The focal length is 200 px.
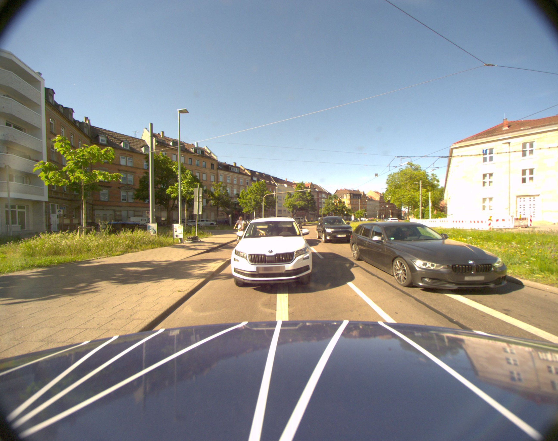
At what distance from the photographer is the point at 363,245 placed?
6176 millimetres

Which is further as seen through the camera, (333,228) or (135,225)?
(135,225)

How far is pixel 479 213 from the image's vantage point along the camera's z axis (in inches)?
1137

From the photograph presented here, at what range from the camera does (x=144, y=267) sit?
6843 mm

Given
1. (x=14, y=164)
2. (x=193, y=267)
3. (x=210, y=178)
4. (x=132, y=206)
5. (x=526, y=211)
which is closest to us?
(x=193, y=267)

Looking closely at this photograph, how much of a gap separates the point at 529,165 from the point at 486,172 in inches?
154

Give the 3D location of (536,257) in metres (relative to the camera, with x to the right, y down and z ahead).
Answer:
(7.35, 0.98, 5.61)

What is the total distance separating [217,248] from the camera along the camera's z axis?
38.3ft

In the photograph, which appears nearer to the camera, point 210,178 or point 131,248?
point 131,248

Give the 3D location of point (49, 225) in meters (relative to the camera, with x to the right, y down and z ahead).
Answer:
(-28.16, 0.34, 23.91)

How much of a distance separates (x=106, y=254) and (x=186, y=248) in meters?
3.69

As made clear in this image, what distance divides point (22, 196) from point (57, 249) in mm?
22291

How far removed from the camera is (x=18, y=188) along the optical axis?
66.7 ft

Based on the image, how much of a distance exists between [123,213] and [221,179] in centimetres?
2580

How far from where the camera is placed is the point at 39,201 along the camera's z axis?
2343 cm

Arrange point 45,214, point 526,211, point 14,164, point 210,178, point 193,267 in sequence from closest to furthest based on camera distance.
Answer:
point 193,267 → point 14,164 → point 45,214 → point 526,211 → point 210,178

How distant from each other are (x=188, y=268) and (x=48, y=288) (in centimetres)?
312

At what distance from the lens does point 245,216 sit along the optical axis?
64624 millimetres

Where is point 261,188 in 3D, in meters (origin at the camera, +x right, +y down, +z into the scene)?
(-4.48, -8.07, 46.67)

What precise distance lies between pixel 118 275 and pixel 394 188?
69965mm

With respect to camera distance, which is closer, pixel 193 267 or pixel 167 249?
pixel 193 267

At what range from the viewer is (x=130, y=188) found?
39752 millimetres

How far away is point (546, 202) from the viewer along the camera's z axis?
25114 mm
